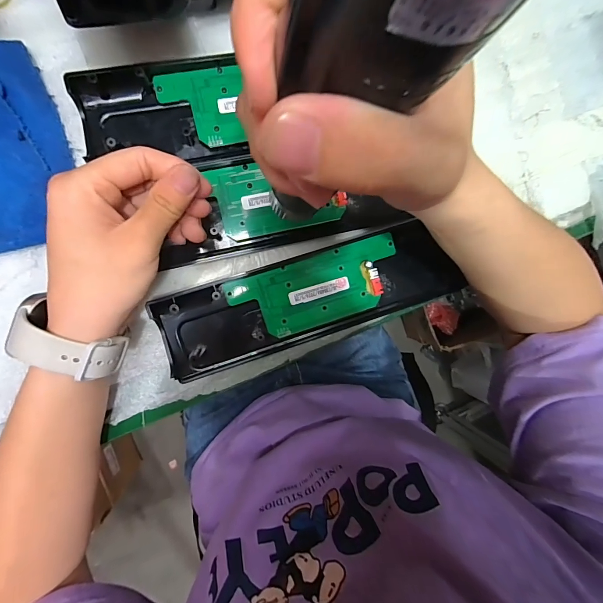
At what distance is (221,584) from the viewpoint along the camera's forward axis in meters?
0.222

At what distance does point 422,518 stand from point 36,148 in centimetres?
36.1

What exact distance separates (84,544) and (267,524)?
5.39 inches

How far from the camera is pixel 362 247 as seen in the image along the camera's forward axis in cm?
26.9

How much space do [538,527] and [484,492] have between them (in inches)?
1.36

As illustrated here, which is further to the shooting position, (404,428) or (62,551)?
(404,428)

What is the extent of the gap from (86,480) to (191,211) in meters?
0.200

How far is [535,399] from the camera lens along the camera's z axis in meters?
0.247

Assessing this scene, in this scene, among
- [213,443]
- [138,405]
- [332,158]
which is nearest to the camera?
[332,158]

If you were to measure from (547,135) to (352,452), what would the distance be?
32.6 cm

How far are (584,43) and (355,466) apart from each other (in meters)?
0.421

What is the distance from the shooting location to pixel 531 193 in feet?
1.005

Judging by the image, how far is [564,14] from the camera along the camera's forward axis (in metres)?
0.295

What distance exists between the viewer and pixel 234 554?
0.787 ft

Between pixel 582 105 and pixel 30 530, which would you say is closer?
pixel 30 530

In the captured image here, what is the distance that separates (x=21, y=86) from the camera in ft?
0.764

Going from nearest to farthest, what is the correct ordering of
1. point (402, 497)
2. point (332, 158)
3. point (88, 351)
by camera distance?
point (332, 158), point (88, 351), point (402, 497)

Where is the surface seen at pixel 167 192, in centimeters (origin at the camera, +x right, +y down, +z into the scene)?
(-7.6, -6.2, 19.2)

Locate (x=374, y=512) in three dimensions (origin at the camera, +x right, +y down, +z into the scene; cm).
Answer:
(5.2, 14.9, 24.0)

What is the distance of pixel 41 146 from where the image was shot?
0.239m

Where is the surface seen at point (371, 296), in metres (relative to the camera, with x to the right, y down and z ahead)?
(0.056, -0.004, 0.273)

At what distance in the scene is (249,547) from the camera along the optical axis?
24.5cm

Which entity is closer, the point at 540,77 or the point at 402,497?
the point at 402,497
